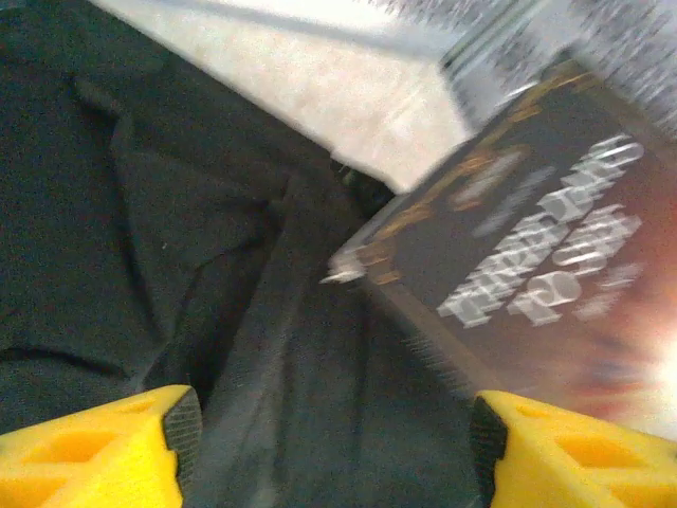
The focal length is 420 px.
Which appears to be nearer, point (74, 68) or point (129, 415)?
point (129, 415)

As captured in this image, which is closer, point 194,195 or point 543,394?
point 543,394

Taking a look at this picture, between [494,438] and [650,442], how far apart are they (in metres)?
0.025

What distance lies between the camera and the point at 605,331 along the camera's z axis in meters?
0.161

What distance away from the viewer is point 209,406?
181mm

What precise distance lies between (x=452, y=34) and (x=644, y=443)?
2.352 ft

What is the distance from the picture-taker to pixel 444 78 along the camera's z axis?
2.165 ft

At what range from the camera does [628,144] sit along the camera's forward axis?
0.589 ft

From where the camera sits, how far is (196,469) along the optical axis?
6.89 inches

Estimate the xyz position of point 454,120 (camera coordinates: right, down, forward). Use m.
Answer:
(0.186, -0.208, 0.629)

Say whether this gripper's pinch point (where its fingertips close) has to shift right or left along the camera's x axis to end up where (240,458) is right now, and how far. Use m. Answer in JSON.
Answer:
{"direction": "left", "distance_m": 0.041}

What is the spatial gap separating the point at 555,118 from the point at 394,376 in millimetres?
162

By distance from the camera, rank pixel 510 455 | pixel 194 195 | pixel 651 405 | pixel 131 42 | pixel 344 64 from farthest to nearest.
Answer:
1. pixel 344 64
2. pixel 131 42
3. pixel 194 195
4. pixel 651 405
5. pixel 510 455

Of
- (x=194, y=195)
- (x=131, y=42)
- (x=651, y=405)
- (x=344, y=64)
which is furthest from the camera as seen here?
(x=344, y=64)

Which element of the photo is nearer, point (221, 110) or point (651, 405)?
point (651, 405)

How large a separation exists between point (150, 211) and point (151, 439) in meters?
0.162

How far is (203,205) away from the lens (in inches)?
8.72

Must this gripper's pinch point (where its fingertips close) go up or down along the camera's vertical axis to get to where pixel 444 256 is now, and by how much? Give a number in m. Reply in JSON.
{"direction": "up", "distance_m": 0.035}

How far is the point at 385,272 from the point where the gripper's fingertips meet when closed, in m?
0.080

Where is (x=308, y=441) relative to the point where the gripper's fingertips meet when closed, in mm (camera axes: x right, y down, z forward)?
(-13, 61, 120)

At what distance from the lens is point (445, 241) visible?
170 millimetres

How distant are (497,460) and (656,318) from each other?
0.415ft

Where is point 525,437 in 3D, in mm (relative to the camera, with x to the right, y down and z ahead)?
(33, 31, 70)

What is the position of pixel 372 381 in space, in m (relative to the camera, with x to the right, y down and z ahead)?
(0.024, 0.073, 0.244)

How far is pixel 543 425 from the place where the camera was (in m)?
0.073

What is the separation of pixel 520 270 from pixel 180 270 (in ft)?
0.509

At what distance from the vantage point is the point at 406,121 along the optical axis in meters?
0.565
